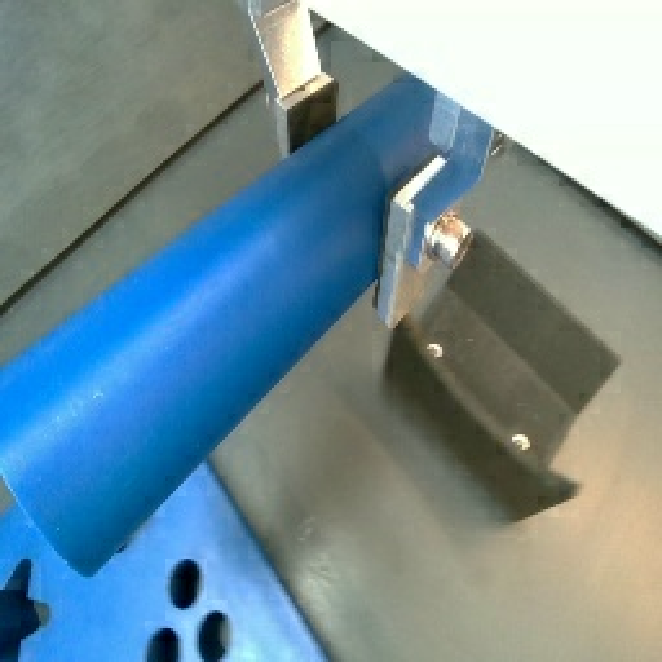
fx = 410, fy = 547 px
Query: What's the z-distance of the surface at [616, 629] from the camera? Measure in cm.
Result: Approx. 25.0 centimeters.
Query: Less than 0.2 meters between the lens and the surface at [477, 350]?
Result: No.
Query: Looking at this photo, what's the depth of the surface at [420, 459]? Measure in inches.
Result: Approx. 11.4 inches.
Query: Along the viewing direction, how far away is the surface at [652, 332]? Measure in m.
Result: Approx. 0.317 meters.
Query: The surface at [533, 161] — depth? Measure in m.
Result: Approx. 0.380 meters.
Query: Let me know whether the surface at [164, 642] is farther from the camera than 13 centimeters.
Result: Yes.
